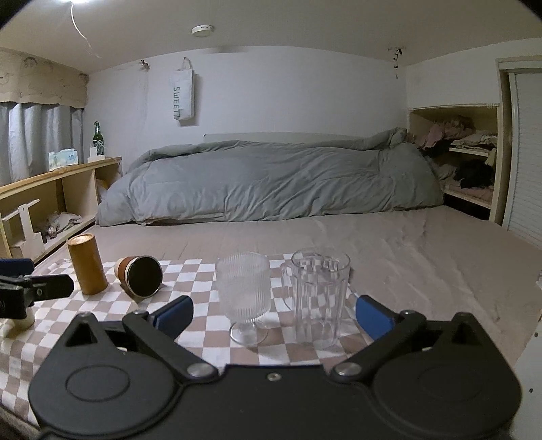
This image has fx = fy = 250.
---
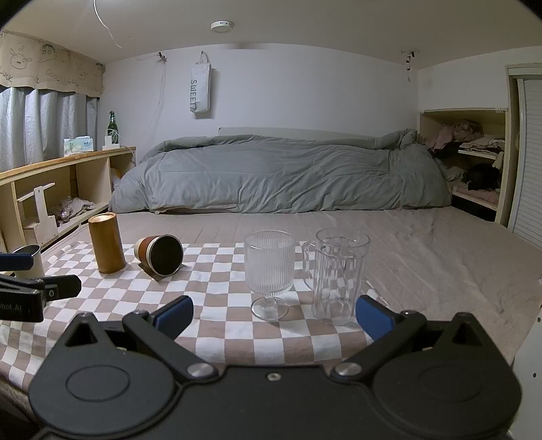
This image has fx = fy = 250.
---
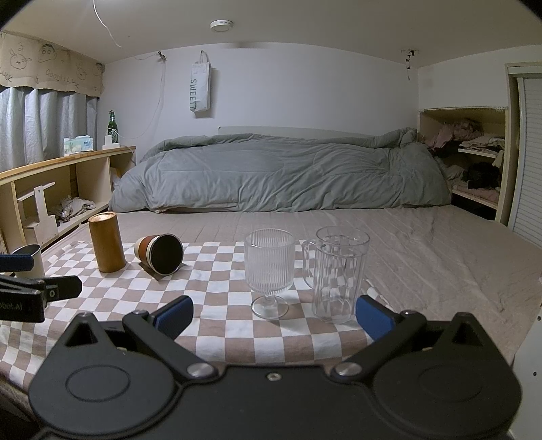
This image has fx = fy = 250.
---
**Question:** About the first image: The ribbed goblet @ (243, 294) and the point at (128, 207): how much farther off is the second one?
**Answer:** 72.6 centimetres

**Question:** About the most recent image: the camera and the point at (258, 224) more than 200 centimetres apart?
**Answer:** no

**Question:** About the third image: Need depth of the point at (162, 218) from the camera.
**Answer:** 103.0 centimetres

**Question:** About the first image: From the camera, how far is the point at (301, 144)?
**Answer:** 140.0 centimetres

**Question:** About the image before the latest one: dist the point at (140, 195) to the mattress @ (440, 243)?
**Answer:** 130.5 centimetres

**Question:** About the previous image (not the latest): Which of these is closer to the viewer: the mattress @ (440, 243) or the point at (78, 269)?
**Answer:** the point at (78, 269)

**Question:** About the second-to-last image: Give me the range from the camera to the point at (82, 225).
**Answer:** 86.3 centimetres

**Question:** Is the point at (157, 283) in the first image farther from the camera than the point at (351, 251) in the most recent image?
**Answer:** yes

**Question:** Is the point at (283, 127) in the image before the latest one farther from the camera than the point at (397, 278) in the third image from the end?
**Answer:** yes

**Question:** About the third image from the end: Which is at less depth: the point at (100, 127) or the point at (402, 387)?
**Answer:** the point at (402, 387)

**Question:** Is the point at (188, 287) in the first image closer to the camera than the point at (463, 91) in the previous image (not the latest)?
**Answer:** yes

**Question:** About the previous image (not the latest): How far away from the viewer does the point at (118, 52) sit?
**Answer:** 101.5 centimetres

